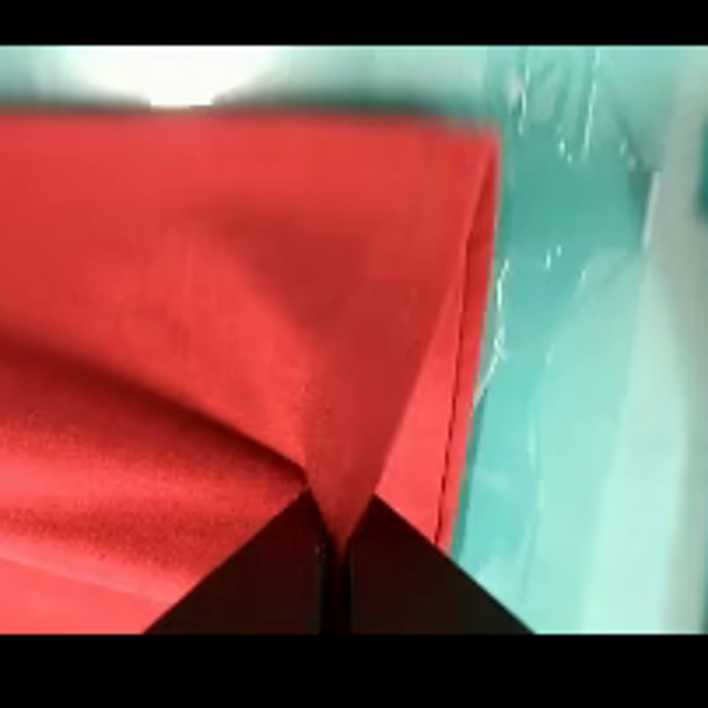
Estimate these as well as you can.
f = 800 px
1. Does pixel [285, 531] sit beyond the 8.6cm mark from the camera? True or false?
true
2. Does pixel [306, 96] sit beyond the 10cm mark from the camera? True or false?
true
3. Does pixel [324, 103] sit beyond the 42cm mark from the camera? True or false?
false
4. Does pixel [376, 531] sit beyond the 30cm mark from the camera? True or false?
false
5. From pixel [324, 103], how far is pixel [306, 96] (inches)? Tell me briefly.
The Euclidean distance from pixel [324, 103] to pixel [306, 96] measures 0.2in.
